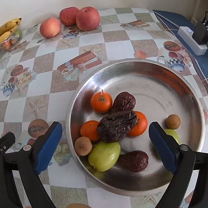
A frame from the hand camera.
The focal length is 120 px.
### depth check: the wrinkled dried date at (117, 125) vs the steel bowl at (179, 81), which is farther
the steel bowl

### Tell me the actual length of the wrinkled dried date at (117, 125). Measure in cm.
5.3 centimetres

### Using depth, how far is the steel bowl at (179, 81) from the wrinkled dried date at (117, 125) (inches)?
5.9 inches

